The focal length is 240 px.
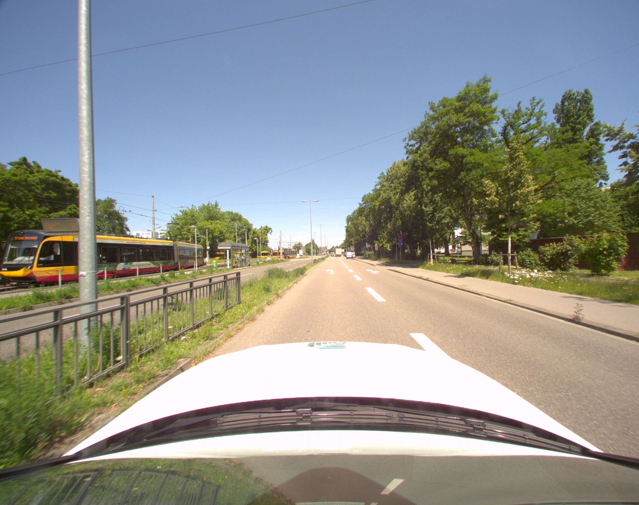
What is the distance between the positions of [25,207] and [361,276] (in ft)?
138

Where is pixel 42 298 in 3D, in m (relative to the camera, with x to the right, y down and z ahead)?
(-10.43, 1.73, 8.86)

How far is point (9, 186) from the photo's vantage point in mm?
28205

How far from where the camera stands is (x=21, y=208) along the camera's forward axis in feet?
96.0

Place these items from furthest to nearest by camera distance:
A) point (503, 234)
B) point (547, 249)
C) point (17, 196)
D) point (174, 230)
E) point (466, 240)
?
point (174, 230) > point (466, 240) > point (17, 196) > point (503, 234) > point (547, 249)

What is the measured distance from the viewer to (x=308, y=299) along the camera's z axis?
7909 millimetres

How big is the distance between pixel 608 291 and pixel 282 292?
10096mm

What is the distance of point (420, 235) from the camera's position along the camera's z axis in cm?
3389

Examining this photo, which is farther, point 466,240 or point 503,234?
point 466,240

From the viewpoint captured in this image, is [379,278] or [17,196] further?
[17,196]

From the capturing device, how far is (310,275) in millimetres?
16646

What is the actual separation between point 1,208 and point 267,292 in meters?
39.7

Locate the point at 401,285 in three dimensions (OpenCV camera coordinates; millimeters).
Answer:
(3621, 1562, 11147)

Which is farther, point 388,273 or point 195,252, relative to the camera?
point 195,252

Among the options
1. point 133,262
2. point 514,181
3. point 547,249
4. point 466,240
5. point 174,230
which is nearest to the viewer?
point 514,181

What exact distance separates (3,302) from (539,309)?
631 inches

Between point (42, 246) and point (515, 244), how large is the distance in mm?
32130

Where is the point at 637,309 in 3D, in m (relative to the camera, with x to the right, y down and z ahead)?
(7.21, 1.33, 5.50)

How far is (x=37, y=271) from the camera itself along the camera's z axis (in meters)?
13.9

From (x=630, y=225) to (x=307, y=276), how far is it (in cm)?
2009

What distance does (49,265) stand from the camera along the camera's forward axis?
14.5 metres

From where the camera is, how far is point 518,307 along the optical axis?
6348 millimetres

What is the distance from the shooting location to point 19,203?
102ft
